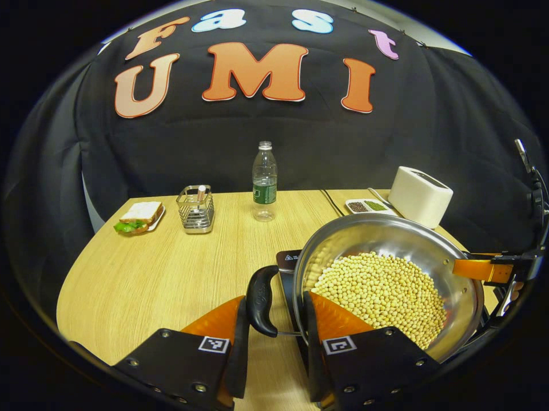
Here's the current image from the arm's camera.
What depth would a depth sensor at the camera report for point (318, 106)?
The camera is 585 mm from point (318, 106).
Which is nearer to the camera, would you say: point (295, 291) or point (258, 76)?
Point (295, 291), I think.
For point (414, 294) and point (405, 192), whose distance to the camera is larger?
Point (405, 192), by depth.
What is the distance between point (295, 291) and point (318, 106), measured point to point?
The distance is about 695 mm.
